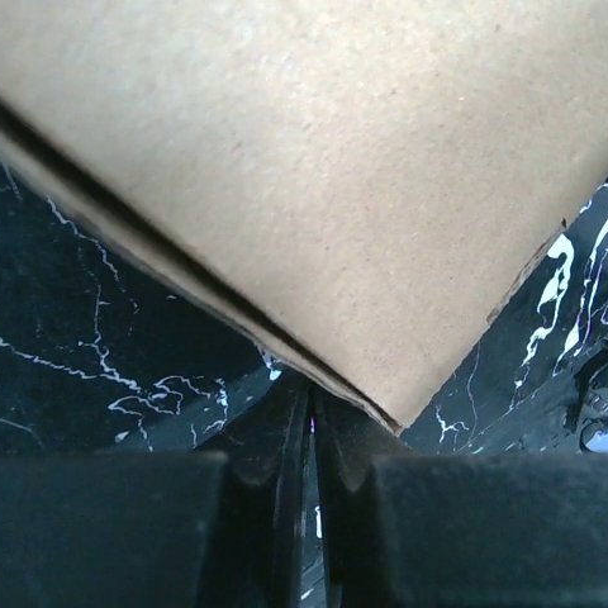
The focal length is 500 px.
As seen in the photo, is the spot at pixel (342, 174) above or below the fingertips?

above

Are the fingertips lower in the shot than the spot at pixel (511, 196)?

yes

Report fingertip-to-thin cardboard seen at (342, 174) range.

8.4 cm

